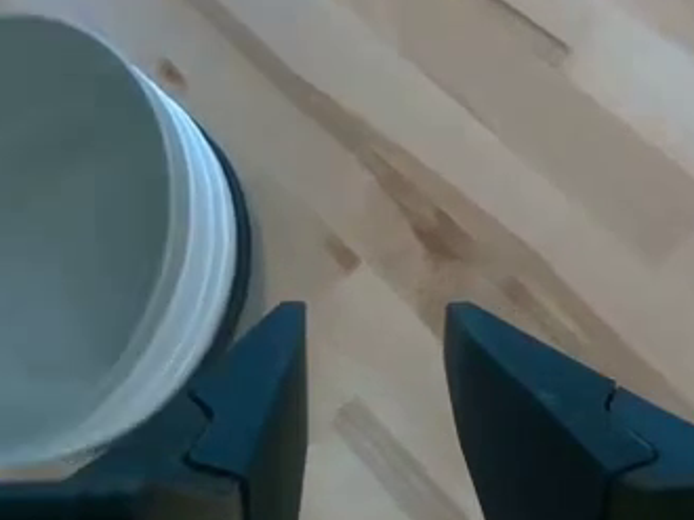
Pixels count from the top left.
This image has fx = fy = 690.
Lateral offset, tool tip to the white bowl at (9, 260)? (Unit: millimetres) left by 154 mm
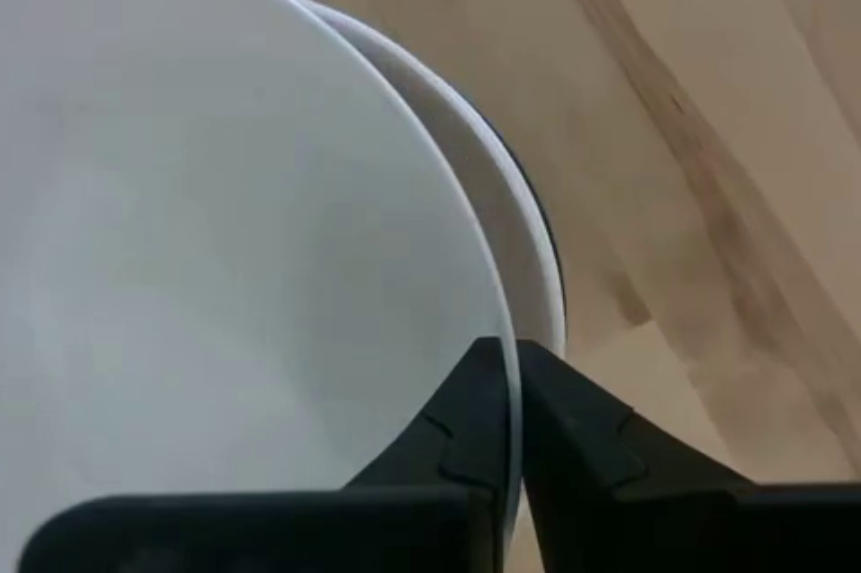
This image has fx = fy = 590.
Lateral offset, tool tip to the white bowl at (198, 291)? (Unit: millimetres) left by 70 mm
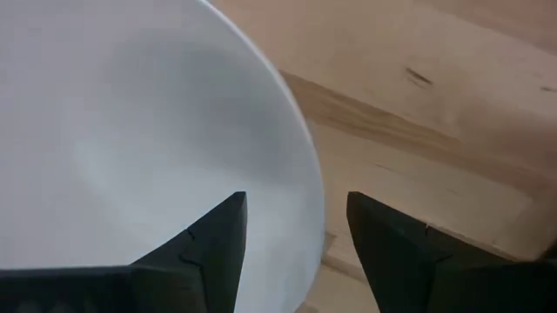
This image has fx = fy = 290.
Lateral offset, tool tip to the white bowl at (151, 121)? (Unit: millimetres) left by 79 mm
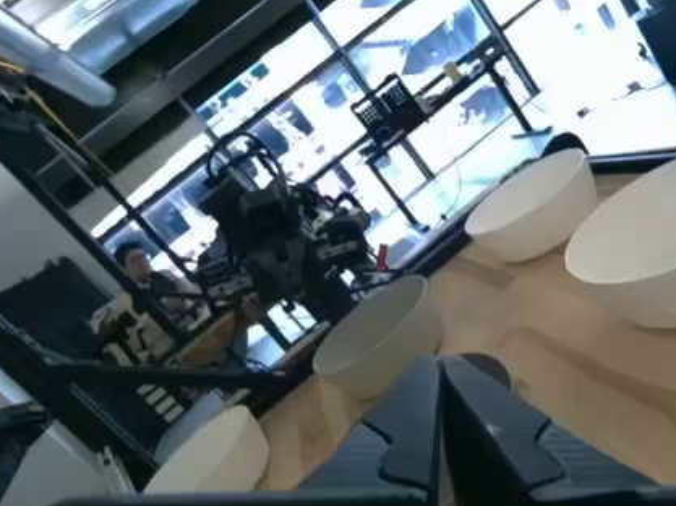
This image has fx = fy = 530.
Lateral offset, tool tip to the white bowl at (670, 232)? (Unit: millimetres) right by 210 mm
